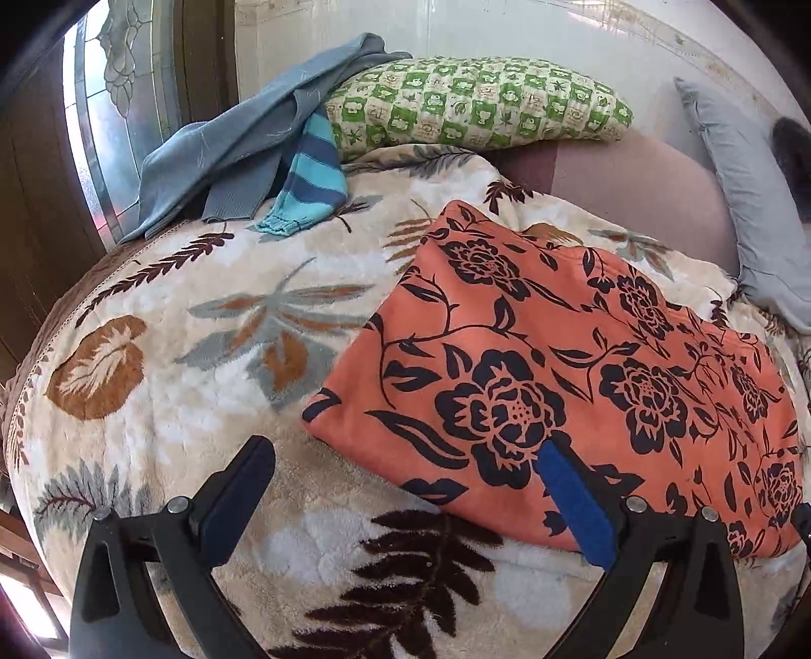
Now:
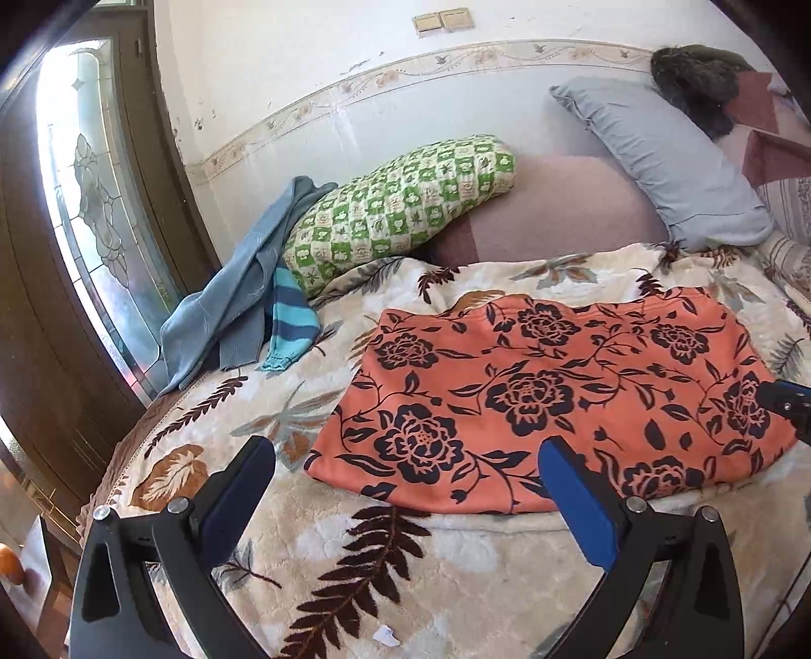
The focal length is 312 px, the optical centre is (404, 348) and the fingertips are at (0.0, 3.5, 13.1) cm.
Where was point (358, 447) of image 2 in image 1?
[407, 402]
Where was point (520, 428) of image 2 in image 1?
[639, 441]
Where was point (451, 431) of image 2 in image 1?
[558, 415]
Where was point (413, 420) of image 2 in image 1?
[507, 379]
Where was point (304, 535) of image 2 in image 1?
[284, 534]
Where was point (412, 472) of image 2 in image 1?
[493, 465]
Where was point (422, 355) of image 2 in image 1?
[509, 278]
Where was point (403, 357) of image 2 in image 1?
[484, 270]
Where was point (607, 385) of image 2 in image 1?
[711, 416]
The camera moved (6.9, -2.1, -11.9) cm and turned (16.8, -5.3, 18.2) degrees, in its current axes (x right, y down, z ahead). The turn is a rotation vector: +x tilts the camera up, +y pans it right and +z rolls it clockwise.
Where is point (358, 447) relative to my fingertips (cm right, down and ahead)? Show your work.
Match in image 1: (407, 402)
Lens distortion: small
Without the rotation = (407, 402) rotated by (-16.8, 5.3, -18.2) degrees = (472, 495)
Shift in x = 472 − 358 = 114 px
Pixels from centre = 472 − 404 = 68 px
Depth = (focal length × move right − pixels from centre × move ahead) ÷ shift = (312 × 6.9 − 68 × (-11.9)) ÷ 114 = (2152.8 − (-809.2)) ÷ 114 = 2962 ÷ 114 = 26.0 cm
Right of the camera ≈ -4.0 cm
Down from the camera ≈ 8.6 cm
From the fingertips = (right, down, depth) − fingertips = (-4.0, 8.6, 26.0) − (0.0, 3.5, 13.1) = (-4.0, 5.1, 12.9) cm
Between the fingers? no
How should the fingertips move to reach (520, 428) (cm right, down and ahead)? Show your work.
Match in image 1: (639, 441)
Lens distortion: too large to triangulate
Depth ≈ 22.6 cm
Right of the camera ≈ 9.1 cm
Down from the camera ≈ 6.2 cm
From the fingertips = (right, down, depth) − fingertips = (9.1, 6.2, 22.6) − (0.0, 3.5, 13.1) = (9.1, 2.7, 9.5) cm
Between the fingers? no
